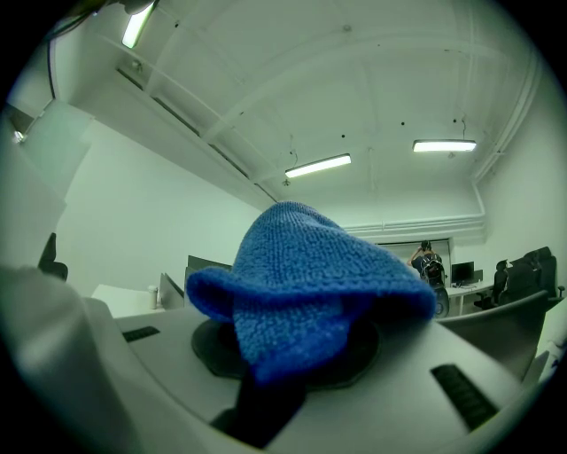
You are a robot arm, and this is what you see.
the spot at (169, 211) vs the spot at (302, 176) farther: spot at (302, 176)
distance from camera to the spot at (379, 172) (centimeters): 254
the spot at (252, 174) depth value (centimeters): 332
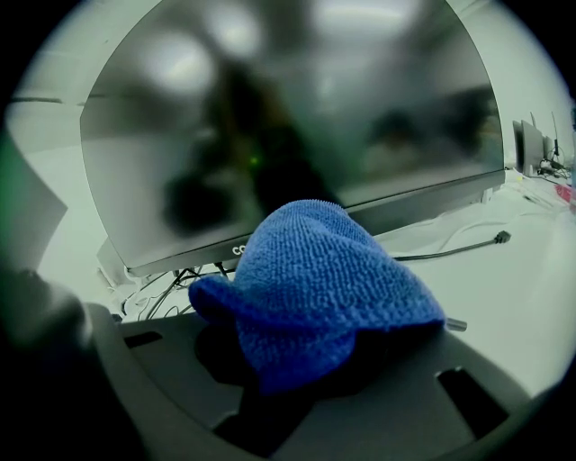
distance from camera to the spot at (418, 230) (centimeters): 20
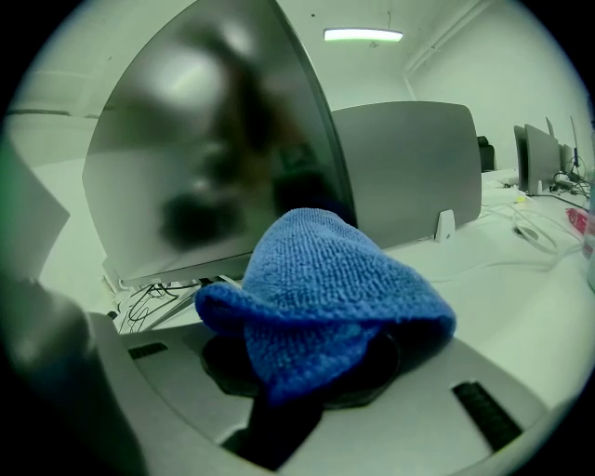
distance from camera to the spot at (414, 133) (centimeters): 16
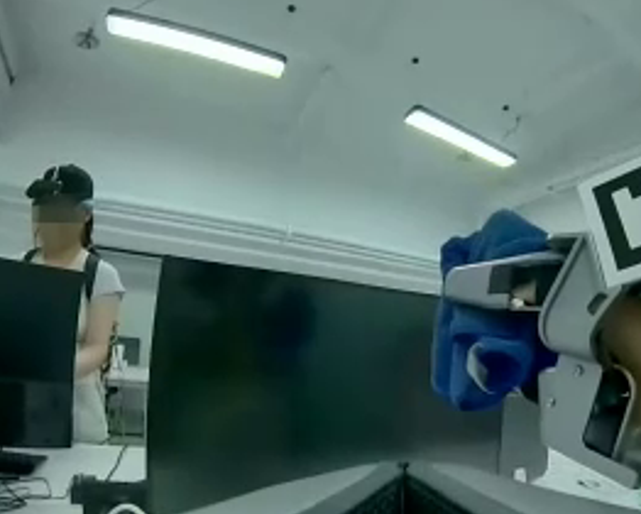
distance from camera to the spot at (593, 118) (centimeters): 288
